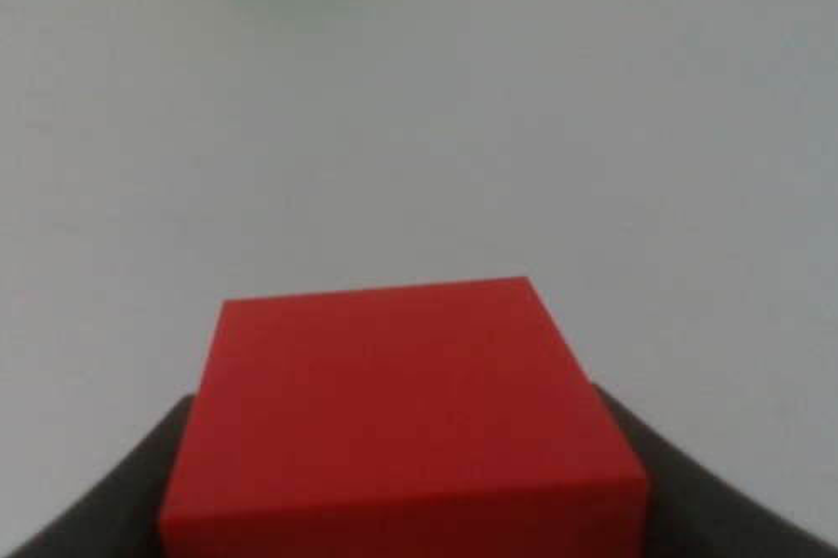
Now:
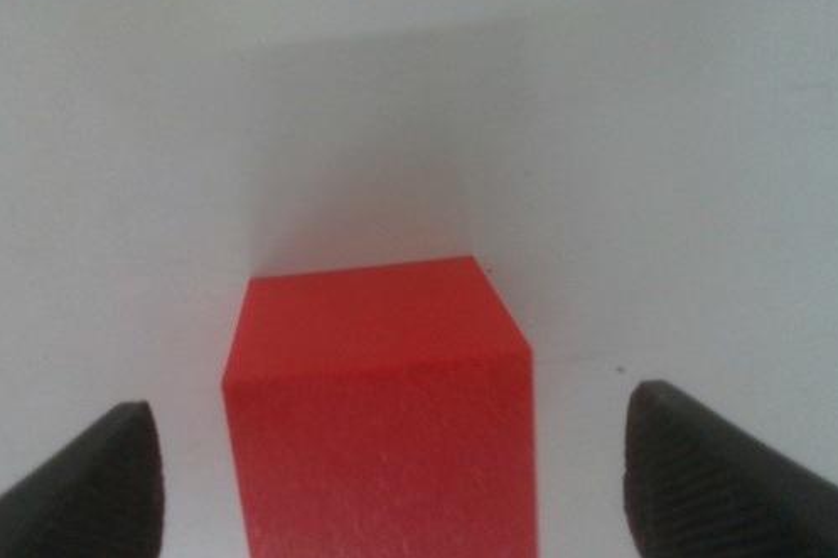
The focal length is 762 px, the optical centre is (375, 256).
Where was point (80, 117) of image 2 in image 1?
[789, 225]
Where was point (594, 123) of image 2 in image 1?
out of view
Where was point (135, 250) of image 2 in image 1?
[802, 310]
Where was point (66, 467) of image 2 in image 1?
on the gripper
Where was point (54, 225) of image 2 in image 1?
[758, 289]
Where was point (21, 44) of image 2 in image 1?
[767, 180]
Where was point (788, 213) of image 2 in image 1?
out of view
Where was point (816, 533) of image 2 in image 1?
on the gripper
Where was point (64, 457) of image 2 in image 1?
on the gripper
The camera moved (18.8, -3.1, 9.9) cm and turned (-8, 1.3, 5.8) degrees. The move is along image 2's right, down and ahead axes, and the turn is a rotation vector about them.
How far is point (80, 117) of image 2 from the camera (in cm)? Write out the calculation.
Same point in image 1: (789, 225)
Lens distortion: small
Without the rotation = (789, 225) rotated by (8, -1.3, -5.8) degrees = (764, 77)
Shift in x = 764 - 80 = 684 px
Pixels from centre = 764 - 375 = 389 px
Depth = (focal length * move right - pixels from centre * move ahead) / shift = (762 * 18.8 - 389 * 9.9) / 684 = (14325.6 - 3851.1) / 684 = 10474.5 / 684 = 15.3 cm
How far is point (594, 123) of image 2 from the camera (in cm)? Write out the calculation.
Same point in image 1: out of view, so can't triangulate
Depth by eye: about 16.0 cm
